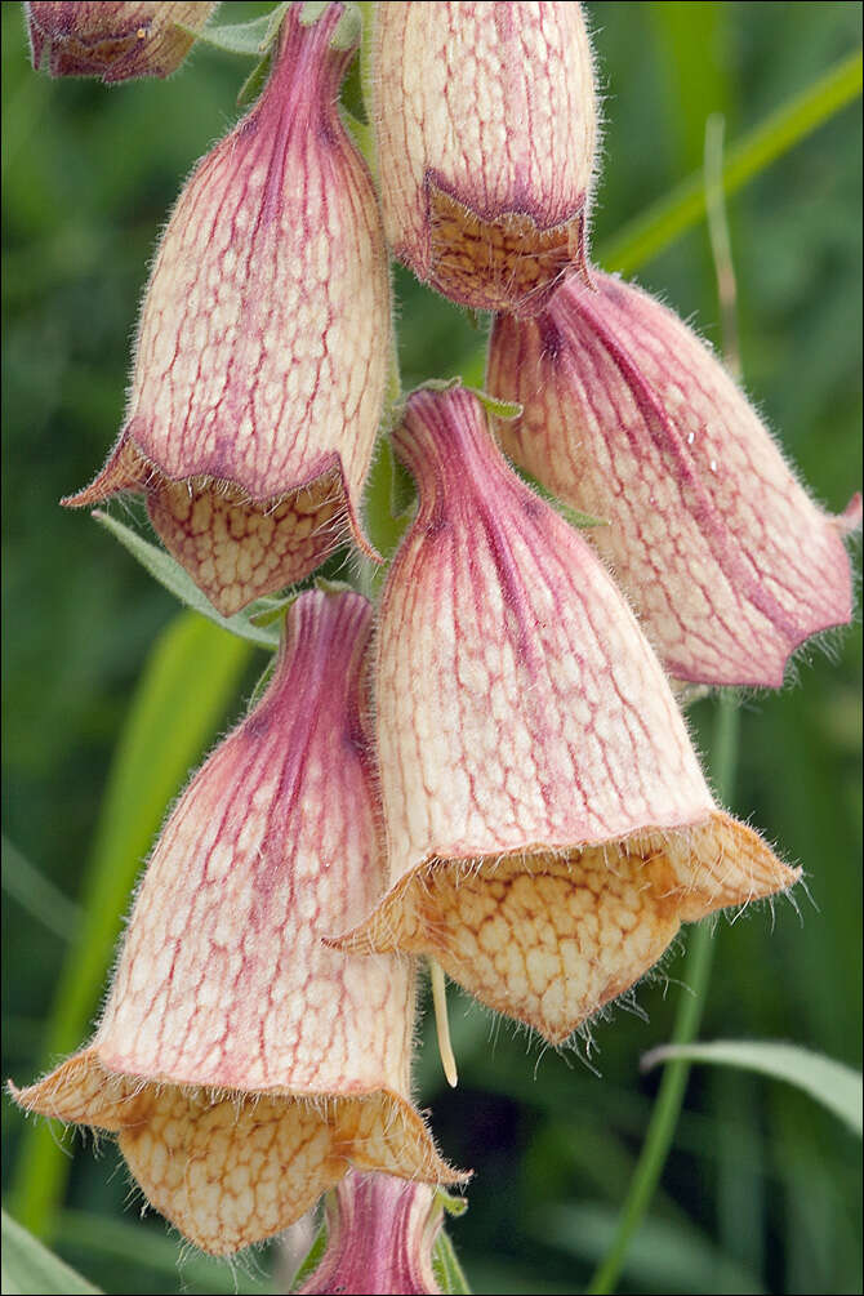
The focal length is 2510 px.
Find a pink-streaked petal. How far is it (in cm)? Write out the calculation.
Location: (533, 752)
Edges: (435, 395), (600, 1006)
Apparent span = sqrt((600 - 435)^2 + (1006 - 395)^2) = 633 px
Physical span ≈ 4.1 cm
Depth = focal length * physical span / apparent span = 2510 * 4.1 / 633 = 16.3 cm
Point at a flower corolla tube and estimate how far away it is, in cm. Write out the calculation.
Location: (259, 975)
Edges: (218, 1250), (321, 591)
Apparent span = sqrt((321 - 218)^2 + (1250 - 591)^2) = 667 px
Physical span ≈ 4.3 cm
Depth = focal length * physical span / apparent span = 2510 * 4.3 / 667 = 16.2 cm
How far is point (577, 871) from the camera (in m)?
0.164
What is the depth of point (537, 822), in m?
0.153
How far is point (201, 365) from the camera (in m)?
0.157
